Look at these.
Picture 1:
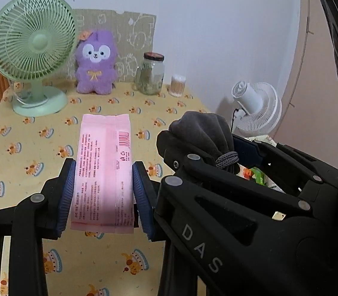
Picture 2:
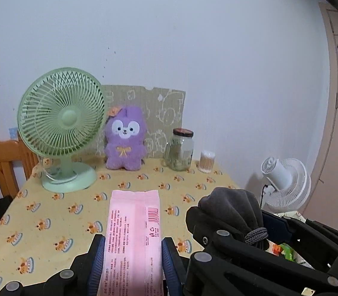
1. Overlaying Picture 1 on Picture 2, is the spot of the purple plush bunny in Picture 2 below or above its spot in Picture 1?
below
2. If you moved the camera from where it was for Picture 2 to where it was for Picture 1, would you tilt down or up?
down
